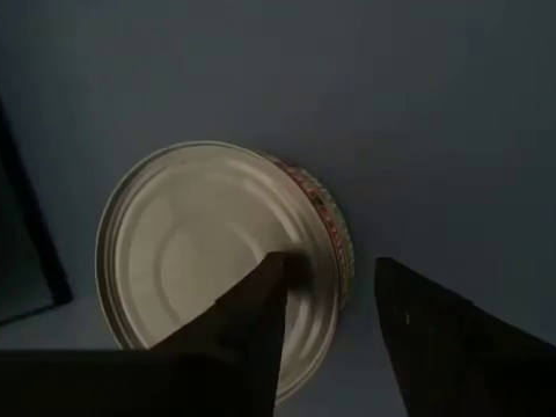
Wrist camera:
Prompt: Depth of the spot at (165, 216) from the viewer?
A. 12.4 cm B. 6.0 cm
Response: A

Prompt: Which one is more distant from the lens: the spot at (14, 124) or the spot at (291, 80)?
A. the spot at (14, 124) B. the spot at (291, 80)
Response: A

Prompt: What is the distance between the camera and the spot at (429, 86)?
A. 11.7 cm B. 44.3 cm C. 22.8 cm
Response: A

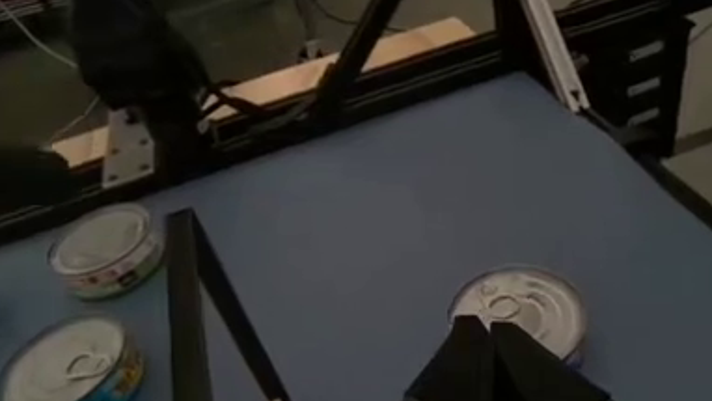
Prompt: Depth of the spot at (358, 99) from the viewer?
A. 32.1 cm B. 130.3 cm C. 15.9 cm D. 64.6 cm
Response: D

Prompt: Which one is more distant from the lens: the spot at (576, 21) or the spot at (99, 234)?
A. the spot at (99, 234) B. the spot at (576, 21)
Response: B

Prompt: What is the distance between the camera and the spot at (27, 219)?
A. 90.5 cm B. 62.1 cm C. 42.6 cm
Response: B

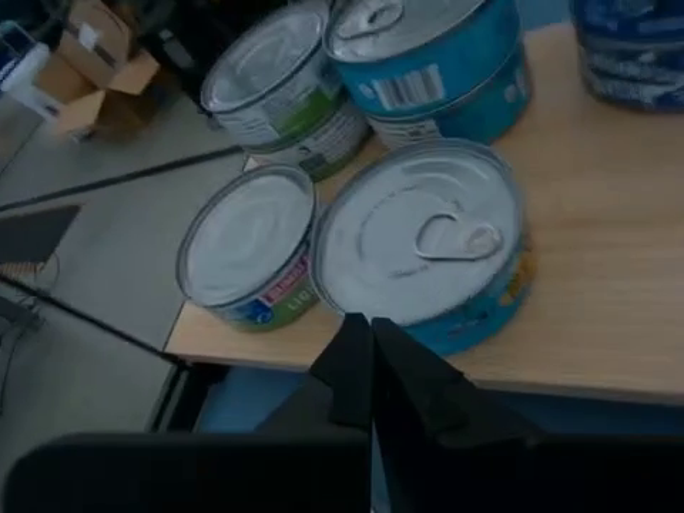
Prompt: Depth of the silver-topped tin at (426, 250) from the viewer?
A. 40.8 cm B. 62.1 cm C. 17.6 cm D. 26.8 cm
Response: C

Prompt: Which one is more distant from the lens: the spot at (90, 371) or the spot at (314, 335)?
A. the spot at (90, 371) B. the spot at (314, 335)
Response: A

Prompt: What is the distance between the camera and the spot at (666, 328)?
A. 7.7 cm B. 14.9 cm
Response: B

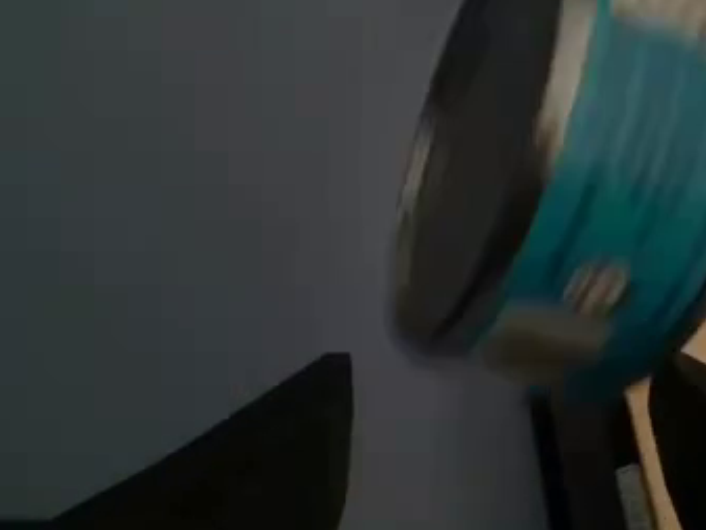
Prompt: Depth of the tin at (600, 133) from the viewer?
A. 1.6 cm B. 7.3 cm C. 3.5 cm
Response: B

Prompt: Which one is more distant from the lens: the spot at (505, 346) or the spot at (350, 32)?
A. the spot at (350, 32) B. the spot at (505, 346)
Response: A

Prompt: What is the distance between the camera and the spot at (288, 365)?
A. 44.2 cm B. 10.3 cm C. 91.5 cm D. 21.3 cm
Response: D

